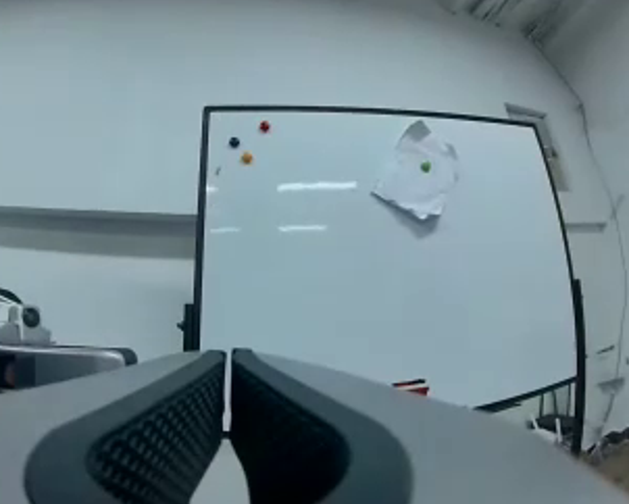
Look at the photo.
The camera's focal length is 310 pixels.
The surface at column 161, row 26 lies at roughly 1183 millimeters from the camera.
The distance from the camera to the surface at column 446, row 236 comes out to 885 millimeters.
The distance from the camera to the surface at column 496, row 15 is 1847 millimeters.
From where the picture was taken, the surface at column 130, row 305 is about 1112 millimeters away.
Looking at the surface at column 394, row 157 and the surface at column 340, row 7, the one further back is the surface at column 340, row 7.
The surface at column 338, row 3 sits 1514 millimeters from the camera.
